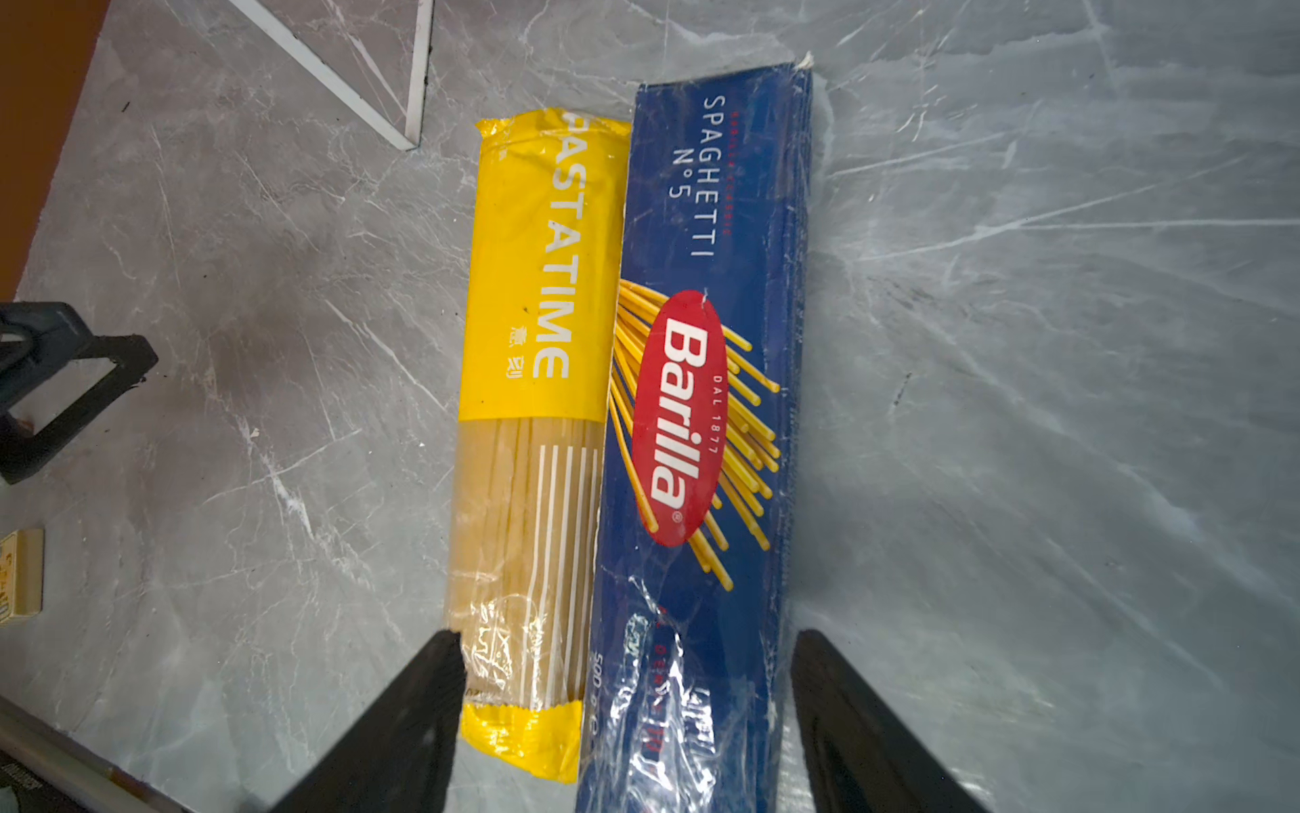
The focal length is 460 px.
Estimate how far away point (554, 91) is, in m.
0.260
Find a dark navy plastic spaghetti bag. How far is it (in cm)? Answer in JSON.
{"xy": [688, 616], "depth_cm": 14.3}
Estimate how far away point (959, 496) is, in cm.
16.2
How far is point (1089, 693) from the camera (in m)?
0.141
